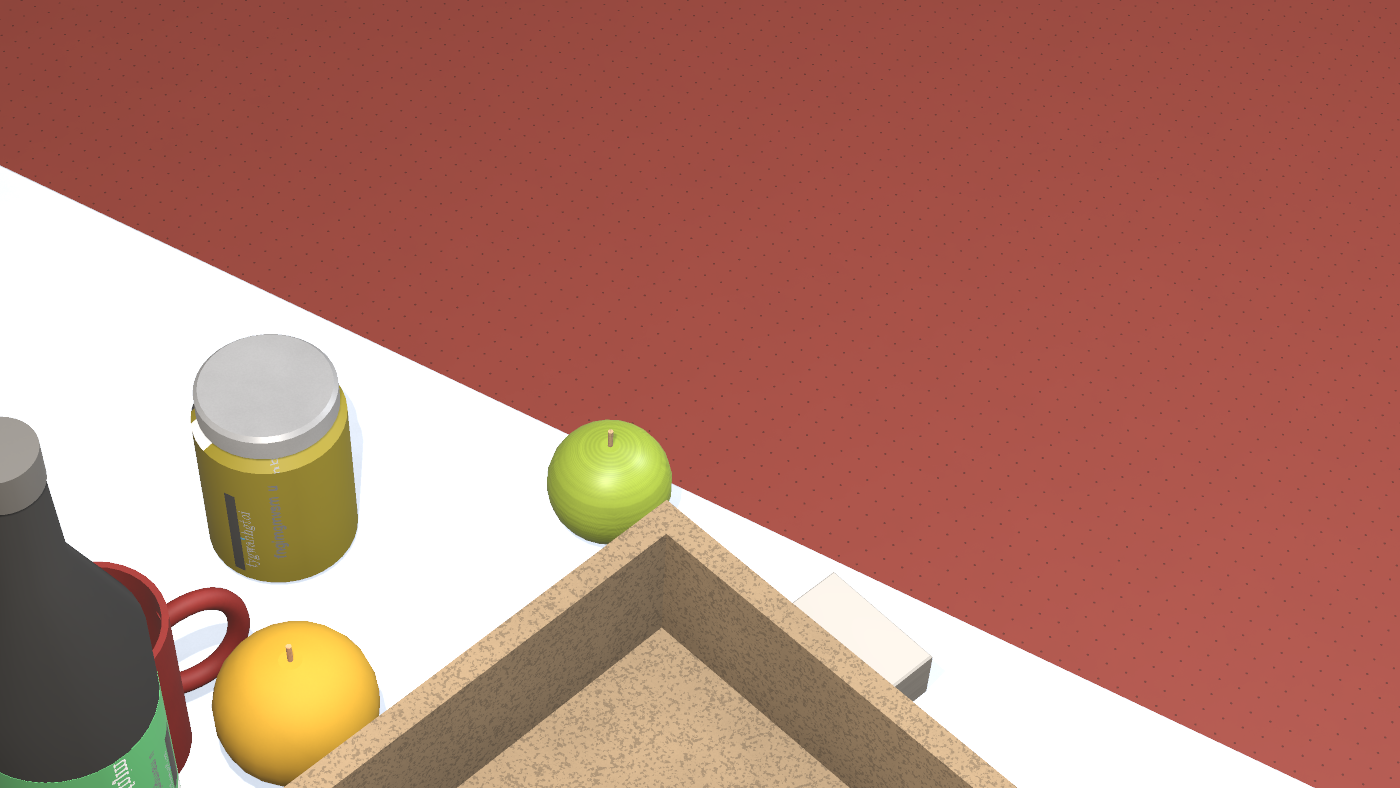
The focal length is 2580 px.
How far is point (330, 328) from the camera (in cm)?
132.9
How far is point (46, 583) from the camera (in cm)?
92.2
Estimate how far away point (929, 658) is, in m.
1.174
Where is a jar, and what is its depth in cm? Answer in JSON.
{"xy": [274, 458], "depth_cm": 115.4}
